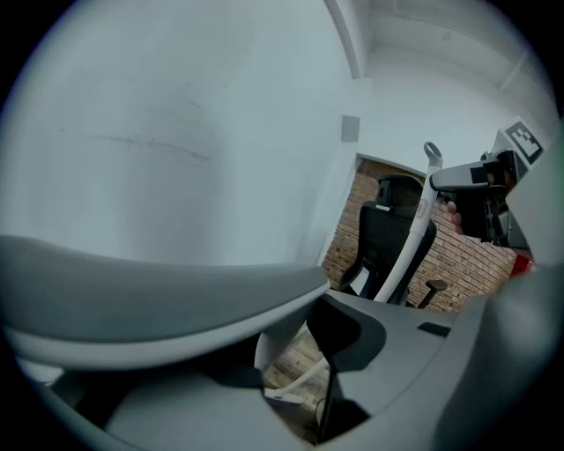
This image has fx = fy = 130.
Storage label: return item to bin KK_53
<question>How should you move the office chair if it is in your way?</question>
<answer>Push it gently by its backrest</answer>
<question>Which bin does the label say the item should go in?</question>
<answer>Bin KK_53</answer>
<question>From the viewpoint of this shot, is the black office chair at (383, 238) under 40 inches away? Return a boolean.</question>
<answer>True</answer>
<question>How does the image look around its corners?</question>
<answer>Dark, with heavy vignetting</answer>
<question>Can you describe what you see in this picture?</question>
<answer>A wide-angle view shows pale, smooth surfaces up close, a white wall, a black office chair by a brick wall, and a hand near some black and white equipment on the right.</answer>
